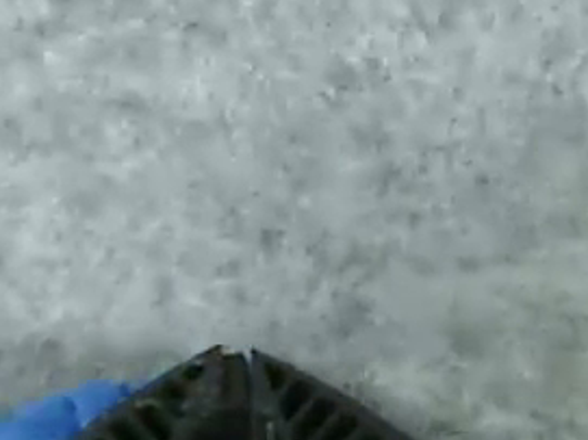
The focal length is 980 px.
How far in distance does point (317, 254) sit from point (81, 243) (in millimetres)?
31

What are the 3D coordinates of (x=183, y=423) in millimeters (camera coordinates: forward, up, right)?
(113, -24, -13)

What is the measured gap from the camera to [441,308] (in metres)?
0.130

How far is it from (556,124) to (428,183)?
1.8 centimetres

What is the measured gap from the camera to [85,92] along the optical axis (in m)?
0.129

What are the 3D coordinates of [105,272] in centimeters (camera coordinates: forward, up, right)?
(13.1, -0.7, -2.5)

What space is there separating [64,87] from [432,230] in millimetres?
51

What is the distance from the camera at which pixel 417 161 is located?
0.420 ft

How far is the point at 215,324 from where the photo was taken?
5.19 inches

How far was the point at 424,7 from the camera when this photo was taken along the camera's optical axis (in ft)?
0.412

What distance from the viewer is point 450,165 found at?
0.128 m

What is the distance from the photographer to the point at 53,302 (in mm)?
132

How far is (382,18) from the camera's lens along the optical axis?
0.126 metres

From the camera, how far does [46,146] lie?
0.425 ft

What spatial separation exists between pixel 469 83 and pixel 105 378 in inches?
2.45

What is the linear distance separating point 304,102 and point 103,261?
0.111ft

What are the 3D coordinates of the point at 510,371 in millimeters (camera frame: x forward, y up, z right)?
(130, -20, 29)
